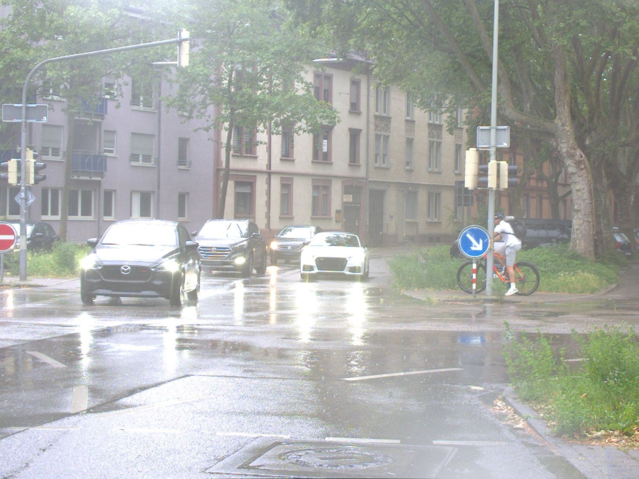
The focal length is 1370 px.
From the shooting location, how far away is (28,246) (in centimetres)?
2981

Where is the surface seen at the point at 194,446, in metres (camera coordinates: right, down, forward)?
(-0.80, 1.32, 8.75)

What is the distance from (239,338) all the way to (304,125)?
168 feet

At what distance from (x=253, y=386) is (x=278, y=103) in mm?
51311

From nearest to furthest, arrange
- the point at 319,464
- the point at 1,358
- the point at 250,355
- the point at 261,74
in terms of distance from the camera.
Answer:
the point at 319,464 < the point at 250,355 < the point at 1,358 < the point at 261,74

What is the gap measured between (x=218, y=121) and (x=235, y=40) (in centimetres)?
551

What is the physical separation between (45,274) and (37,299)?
16.5 feet

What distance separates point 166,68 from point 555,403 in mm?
58628

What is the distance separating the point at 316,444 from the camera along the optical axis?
9.04 meters

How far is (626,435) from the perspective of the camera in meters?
9.35

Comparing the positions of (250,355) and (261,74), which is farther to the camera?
(261,74)

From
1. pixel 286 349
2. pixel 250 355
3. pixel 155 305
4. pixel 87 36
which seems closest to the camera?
pixel 250 355

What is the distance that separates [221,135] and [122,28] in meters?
16.1

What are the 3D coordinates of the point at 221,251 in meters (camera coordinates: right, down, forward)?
(-2.76, 0.33, 38.48)

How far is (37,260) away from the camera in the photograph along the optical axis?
1279 inches

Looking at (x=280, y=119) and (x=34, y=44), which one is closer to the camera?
(x=34, y=44)

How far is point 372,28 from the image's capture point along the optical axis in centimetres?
4982

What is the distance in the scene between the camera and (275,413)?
1043 centimetres

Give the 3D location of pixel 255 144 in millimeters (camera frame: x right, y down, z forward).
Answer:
(-3134, -4637, 67104)

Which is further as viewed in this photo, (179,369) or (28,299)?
(28,299)

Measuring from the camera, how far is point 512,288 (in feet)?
89.2

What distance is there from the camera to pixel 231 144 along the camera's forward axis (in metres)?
73.2

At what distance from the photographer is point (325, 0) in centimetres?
4154
